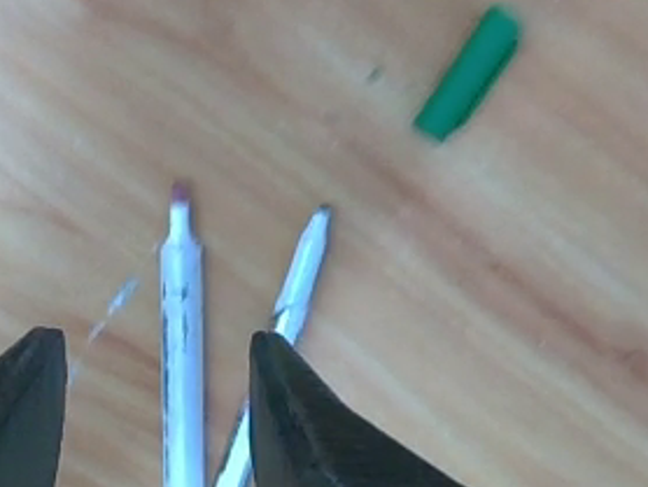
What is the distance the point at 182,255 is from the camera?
27.4 centimetres

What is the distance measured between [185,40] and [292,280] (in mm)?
80

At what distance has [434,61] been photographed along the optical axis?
280mm

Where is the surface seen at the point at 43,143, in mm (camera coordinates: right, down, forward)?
(-87, -31, 271)

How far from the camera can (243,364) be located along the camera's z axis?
0.291m

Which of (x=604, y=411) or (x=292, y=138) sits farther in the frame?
(x=604, y=411)

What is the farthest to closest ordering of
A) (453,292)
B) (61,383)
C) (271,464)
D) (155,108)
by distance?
(453,292) > (155,108) > (61,383) > (271,464)

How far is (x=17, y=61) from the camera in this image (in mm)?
266

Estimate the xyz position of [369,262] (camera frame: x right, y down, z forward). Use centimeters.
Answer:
(1.3, 0.6, 28.9)

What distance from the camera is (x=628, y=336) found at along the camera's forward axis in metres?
0.303

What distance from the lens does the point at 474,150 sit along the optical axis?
0.940 feet

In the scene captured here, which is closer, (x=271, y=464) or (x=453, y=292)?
(x=271, y=464)

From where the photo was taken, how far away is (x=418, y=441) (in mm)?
302

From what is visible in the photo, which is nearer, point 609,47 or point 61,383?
point 61,383

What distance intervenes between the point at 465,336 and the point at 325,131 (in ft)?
0.260

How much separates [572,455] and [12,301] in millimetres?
188

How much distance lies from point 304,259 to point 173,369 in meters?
0.053

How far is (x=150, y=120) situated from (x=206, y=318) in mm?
65

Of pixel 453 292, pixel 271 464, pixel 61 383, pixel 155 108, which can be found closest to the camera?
pixel 271 464

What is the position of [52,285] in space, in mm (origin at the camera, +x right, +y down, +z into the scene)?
(-86, 13, 280)

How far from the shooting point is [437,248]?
0.291 metres

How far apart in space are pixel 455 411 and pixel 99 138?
14.3 cm

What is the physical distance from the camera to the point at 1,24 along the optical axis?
263mm
